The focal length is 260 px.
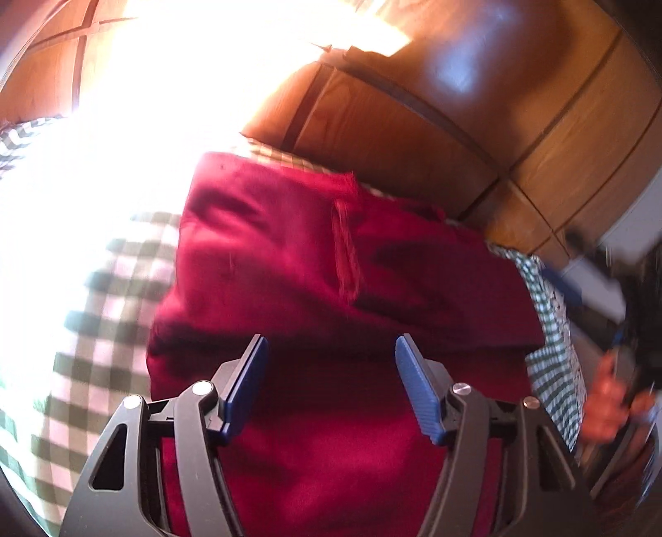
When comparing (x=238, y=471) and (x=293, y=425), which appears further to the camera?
(x=293, y=425)

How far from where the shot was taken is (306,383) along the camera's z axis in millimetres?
148

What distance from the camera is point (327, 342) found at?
148 mm

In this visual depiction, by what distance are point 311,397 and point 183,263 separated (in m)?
0.116

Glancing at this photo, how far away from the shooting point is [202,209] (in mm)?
156

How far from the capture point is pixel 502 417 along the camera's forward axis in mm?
60

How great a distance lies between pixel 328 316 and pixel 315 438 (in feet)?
0.256

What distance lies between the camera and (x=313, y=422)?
137 millimetres

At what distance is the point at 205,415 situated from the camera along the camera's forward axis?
0.064 meters

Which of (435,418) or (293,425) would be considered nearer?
(435,418)

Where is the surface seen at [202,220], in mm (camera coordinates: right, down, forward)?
(-86, -37, 153)

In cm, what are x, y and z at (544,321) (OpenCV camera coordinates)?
(51.1, 10.9, 43.2)

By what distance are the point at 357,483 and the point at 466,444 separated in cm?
10.6

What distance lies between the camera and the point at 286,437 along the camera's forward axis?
126 mm

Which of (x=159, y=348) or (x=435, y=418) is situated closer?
(x=435, y=418)

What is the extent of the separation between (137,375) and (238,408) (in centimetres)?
8.9

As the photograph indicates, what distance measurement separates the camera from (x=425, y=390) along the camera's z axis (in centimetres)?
7.6
